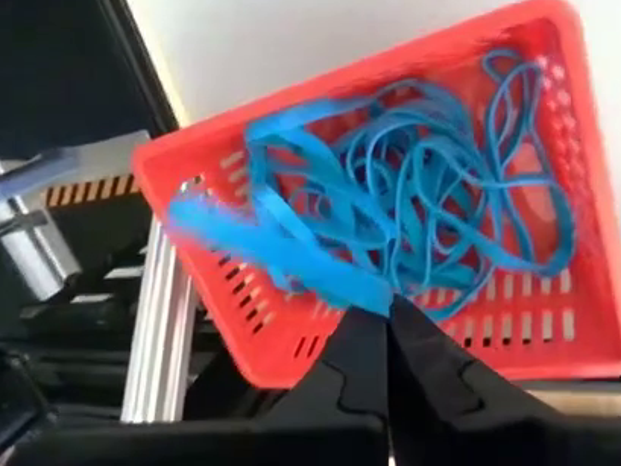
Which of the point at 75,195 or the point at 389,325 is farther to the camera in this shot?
the point at 75,195

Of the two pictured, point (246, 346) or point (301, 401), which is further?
point (246, 346)

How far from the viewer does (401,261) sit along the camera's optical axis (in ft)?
0.629

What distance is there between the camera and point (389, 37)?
0.180m

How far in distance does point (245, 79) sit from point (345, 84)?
0.284ft

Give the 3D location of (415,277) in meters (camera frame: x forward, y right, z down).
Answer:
(0.193, 0.041, 0.017)

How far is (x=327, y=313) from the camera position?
0.227m

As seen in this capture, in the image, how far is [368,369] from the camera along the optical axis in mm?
71

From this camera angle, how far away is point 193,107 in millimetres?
232

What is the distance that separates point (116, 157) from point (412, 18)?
53.28 inches

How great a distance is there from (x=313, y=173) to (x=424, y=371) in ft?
0.411

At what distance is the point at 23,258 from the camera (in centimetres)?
171.2

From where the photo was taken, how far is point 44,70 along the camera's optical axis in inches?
20.34

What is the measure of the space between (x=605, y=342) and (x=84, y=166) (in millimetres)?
1530

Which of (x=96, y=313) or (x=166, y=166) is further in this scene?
(x=96, y=313)

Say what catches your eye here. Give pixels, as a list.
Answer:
- blue rubber band (292, 249)

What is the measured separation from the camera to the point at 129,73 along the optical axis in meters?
0.238

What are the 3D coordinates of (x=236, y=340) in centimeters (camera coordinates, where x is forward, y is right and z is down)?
(21.2, -3.1, 4.6)
